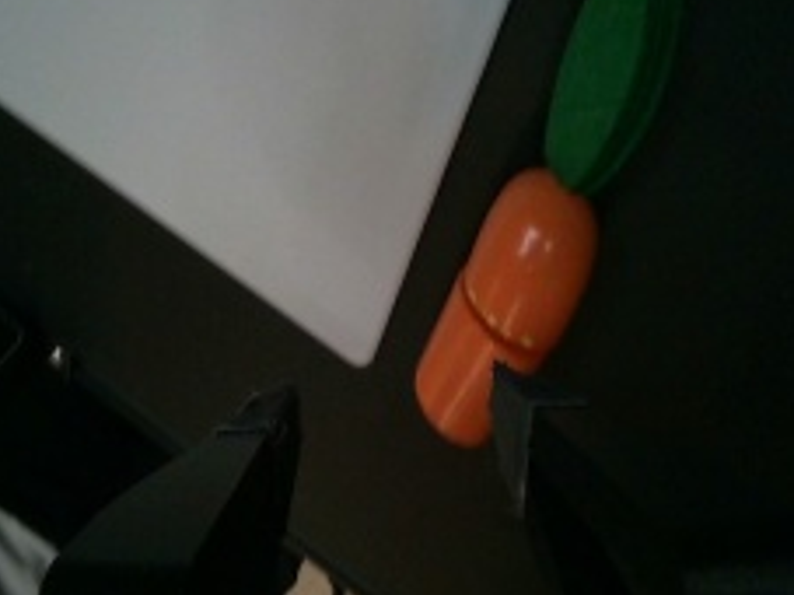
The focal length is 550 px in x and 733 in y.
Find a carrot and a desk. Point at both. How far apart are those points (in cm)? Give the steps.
Carrot: at (512, 295), depth: about 16.8 cm
Desk: at (701, 239), depth: about 16.4 cm
Gap in the image plane: about 5.8 cm
Depth gap = 16.8 - 16.4 = 0.4 cm
Distance = sqrt(gap in the image plane^2 + depth gap^2) = sqrt(5.8^2 + 0.4^2) = 5.8 cm
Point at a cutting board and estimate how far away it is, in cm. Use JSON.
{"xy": [236, 64], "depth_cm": 20.4}
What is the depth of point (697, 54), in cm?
14.9
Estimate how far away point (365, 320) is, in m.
0.221
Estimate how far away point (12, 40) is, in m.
0.242
